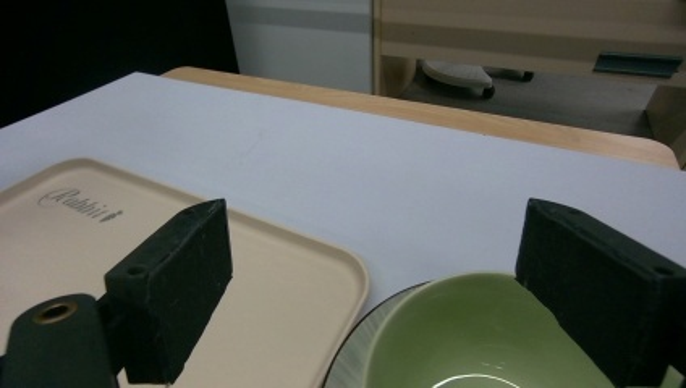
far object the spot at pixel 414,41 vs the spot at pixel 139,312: the spot at pixel 414,41
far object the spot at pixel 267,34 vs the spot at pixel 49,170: the spot at pixel 267,34
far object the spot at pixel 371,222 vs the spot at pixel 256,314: the spot at pixel 371,222
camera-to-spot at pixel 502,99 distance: 1713 mm
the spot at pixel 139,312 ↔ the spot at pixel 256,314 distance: 187 mm
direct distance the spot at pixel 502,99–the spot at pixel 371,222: 1674 mm
